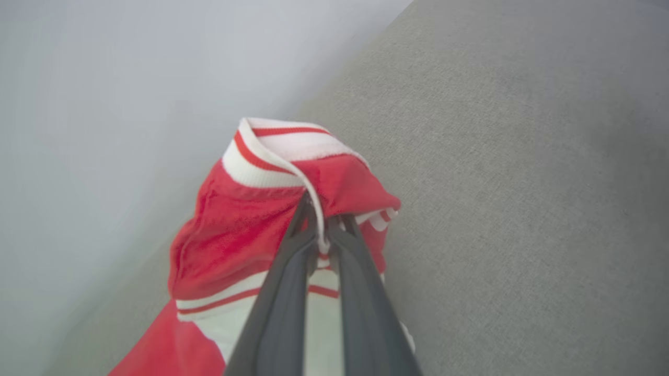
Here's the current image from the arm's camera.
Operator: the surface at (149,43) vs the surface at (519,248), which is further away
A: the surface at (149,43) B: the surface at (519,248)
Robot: A: the surface at (149,43)
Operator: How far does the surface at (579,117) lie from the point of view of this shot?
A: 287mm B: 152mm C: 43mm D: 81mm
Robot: A: 287mm
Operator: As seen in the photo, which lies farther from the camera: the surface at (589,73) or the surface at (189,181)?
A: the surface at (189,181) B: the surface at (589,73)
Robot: A: the surface at (189,181)
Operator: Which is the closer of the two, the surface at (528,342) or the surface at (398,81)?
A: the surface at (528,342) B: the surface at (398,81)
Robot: A: the surface at (528,342)
